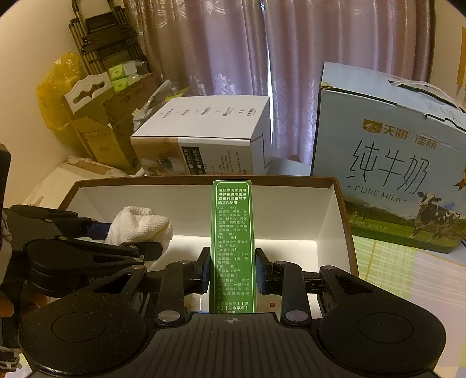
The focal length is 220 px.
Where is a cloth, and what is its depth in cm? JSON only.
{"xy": [139, 227], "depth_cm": 18.4}
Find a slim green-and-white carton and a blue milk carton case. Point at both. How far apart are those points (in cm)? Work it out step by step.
Slim green-and-white carton: at (231, 232), depth ≈ 13.4 cm
Blue milk carton case: at (393, 174), depth ≈ 18.2 cm
Gap across the image ≈ 17.6 cm
Depth gap = 18.2 - 13.4 = 4.8 cm
Straight-line distance = sqrt(gap across the image^2 + depth gap^2) = sqrt(17.6^2 + 4.8^2) = 18.2 cm
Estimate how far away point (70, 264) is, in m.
0.097
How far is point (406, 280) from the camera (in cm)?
21.5
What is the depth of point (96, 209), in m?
0.301
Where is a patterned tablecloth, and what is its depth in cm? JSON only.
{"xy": [407, 275], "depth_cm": 21.8}
